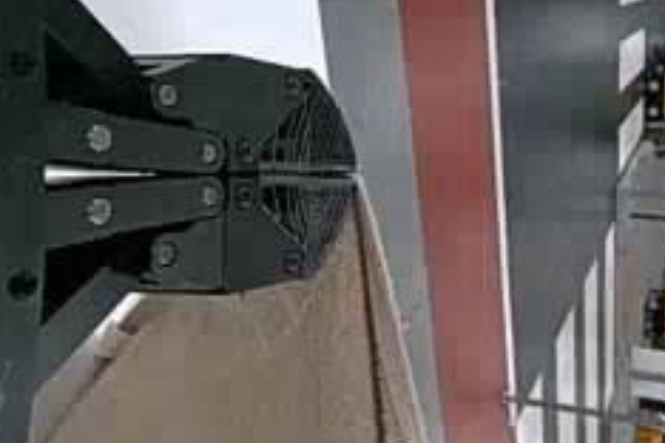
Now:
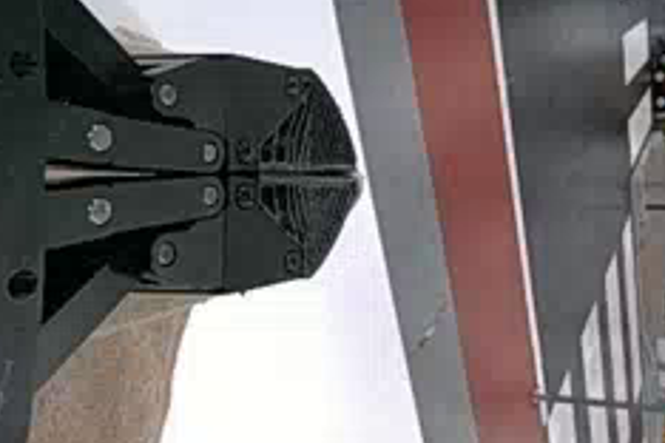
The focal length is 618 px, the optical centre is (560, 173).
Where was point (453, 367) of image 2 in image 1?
[424, 365]
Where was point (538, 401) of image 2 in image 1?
[508, 403]
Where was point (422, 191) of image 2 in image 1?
[405, 189]
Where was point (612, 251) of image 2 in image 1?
[593, 257]
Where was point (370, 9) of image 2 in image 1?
[367, 5]
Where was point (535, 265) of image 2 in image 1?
[515, 268]
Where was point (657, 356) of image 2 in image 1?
[631, 364]
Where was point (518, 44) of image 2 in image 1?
[514, 46]
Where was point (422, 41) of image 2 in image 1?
[416, 39]
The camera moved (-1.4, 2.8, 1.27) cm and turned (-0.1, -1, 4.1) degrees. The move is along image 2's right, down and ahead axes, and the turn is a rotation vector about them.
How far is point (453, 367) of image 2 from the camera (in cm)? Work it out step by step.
Match in image 1: (424, 365)
Lens distortion: small
Without the rotation = (424, 365) rotated by (0.1, 1, -4.1) degrees = (449, 372)
Parallax in y = 372 − 367 = 5 px, too small to triangulate
Depth ≈ 255.2 cm
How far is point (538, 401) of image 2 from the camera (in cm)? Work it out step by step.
Match in image 1: (508, 403)
Lens distortion: small
Without the rotation = (508, 403) rotated by (0.1, 1, -4.1) degrees = (535, 404)
Parallax in x = 535 − 538 = -3 px, too small to triangulate
Depth ≈ 360.5 cm
